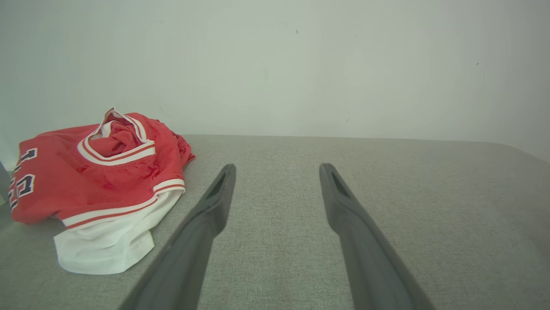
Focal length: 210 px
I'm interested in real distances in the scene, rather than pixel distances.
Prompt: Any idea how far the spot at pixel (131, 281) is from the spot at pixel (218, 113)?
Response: 21.5 inches

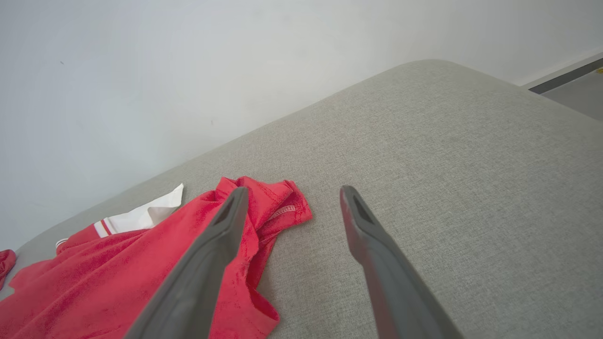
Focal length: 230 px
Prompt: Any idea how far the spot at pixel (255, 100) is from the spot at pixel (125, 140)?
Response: 13.4 inches

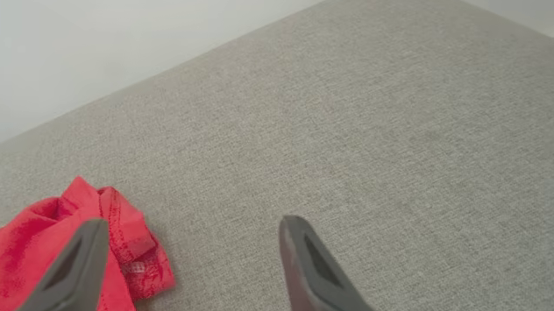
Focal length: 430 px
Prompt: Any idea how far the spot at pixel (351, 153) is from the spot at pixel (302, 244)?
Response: 6.8 inches

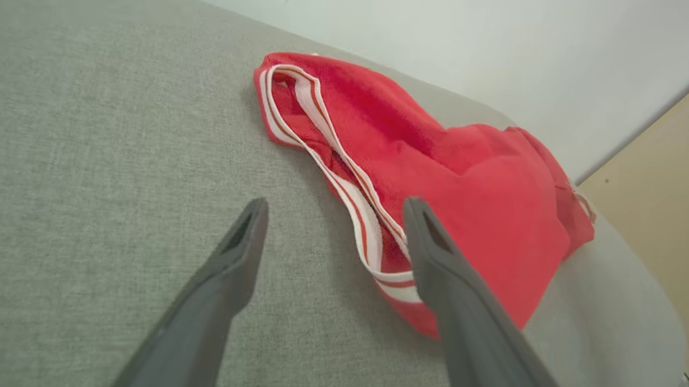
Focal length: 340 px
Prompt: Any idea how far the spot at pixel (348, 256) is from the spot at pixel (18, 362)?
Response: 6.0 inches

